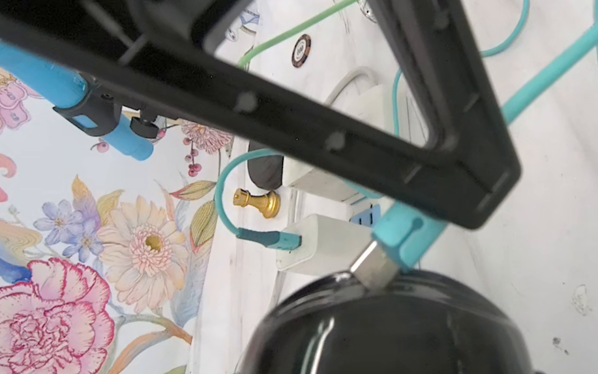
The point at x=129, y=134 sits 51.6 cm from the camera.
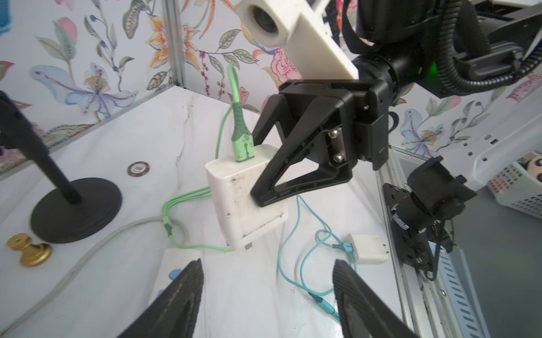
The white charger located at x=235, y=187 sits 11.5 cm from the camera.
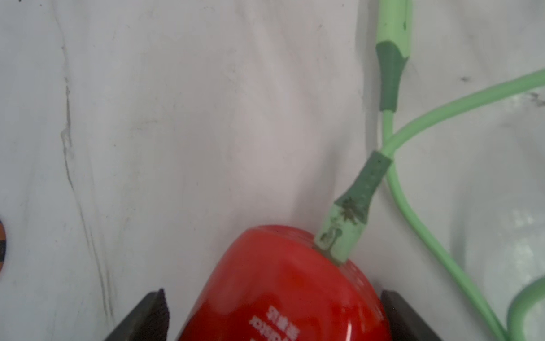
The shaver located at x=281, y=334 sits 7.7 cm from the camera.
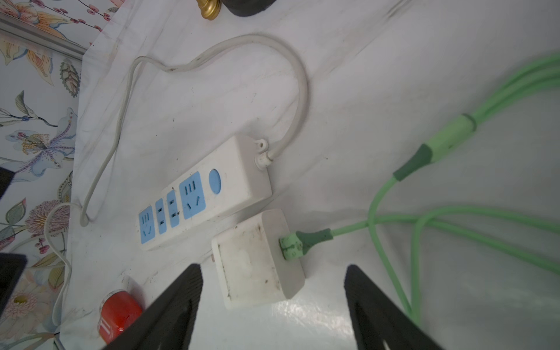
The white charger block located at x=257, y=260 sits 12.9 cm from the camera.
